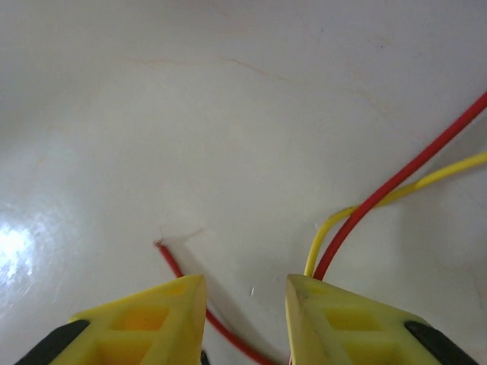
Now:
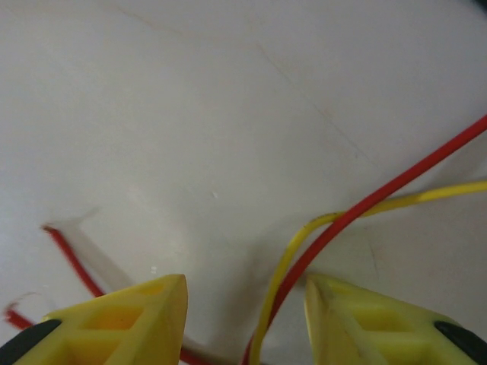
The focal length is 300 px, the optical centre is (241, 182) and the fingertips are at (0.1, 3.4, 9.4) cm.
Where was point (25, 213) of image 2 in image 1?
[140, 230]
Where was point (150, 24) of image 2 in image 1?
[260, 72]
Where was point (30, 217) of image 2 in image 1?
[145, 235]
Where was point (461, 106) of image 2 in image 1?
out of view
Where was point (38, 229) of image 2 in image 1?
[151, 245]
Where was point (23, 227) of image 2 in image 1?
[139, 244]
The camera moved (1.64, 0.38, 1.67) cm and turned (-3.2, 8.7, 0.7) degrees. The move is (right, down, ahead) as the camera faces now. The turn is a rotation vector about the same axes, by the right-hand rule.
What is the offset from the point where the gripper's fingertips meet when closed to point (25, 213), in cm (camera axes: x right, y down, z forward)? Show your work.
Same point in image 1: (140, 230)
Lens distortion: small
Without the rotation = (140, 230) rotated by (3.2, -8.7, -0.7) degrees = (88, 217)
Disparity in x = 88 - 25 = 63 px
Pixels from centre = 88 - 241 = -153 px
Depth = (focal length * move right - pixels from centre * move ahead) / disparity = (300 * 1.64 - (-153) * 1.67) / 63 = (492 - (-255.51)) / 63 = 747.51 / 63 = 11.9 cm
Right of the camera = (x - centre x) * depth / focal length = (25 - 241) * 11.9 / 300 = -8.6 cm
Down from the camera = (y - centre y) * depth / focal length = (213 - 182) * 11.9 / 300 = 1.2 cm
From the fingertips = (right, down, depth) - fingertips = (-8.6, 1.2, 11.9) - (0.1, 3.4, 9.4) = (-8.7, -2.2, 2.5) cm
Between the fingers? no
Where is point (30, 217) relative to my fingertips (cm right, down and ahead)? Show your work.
Same point in image 1: (145, 235)
Lens distortion: small
Without the rotation = (145, 235) rotated by (3.2, -8.7, -0.7) degrees = (94, 222)
Disparity in x = 94 - 30 = 64 px
Pixels from centre = 94 - 241 = -147 px
Depth = (focal length * move right - pixels from centre * move ahead) / disparity = (300 * 1.64 - (-147) * 1.67) / 64 = (492 - (-245.49)) / 64 = 737.49 / 64 = 11.5 cm
Right of the camera = (x - centre x) * depth / focal length = (30 - 241) * 11.5 / 300 = -8.1 cm
Down from the camera = (y - centre y) * depth / focal length = (217 - 182) * 11.5 / 300 = 1.3 cm
From the fingertips = (right, down, depth) - fingertips = (-8.1, 1.3, 11.5) - (0.1, 3.4, 9.4) = (-8.2, -2.1, 2.1) cm
Between the fingers? no
